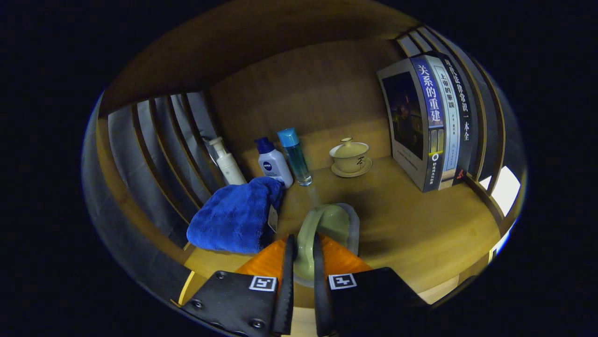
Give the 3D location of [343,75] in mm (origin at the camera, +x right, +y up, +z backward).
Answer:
(90, 241, -260)

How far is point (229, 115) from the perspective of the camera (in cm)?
35.8

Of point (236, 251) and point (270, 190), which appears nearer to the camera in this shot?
point (236, 251)

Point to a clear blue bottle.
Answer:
[294,157]

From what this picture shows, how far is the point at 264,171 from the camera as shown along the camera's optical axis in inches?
13.00

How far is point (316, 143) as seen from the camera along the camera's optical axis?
36.3 cm

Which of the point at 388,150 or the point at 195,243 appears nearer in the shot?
the point at 195,243

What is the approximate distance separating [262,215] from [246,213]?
24 millimetres

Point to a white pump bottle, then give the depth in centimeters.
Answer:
(227,163), 34.7 centimeters

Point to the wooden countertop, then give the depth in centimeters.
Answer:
[411, 224], 13.9 centimeters

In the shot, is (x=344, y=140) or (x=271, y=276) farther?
(x=344, y=140)

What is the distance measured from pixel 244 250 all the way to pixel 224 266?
6.3 cm

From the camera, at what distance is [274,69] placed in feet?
0.899

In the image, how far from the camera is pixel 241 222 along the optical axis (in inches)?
7.09

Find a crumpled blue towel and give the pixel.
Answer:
(233, 217)

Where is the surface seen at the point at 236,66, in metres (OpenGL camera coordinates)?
(-0.175, 0.309, -0.267)

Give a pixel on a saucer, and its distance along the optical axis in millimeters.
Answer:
(350, 175), 291 millimeters

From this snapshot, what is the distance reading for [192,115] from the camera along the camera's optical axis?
0.285 m

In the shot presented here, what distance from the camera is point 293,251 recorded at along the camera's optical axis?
0.105m

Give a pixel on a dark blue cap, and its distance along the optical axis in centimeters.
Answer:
[265,146], 31.1 centimeters

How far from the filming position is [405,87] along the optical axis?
0.478ft

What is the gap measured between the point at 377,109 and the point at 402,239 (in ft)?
0.997

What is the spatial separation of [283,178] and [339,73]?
0.987 ft
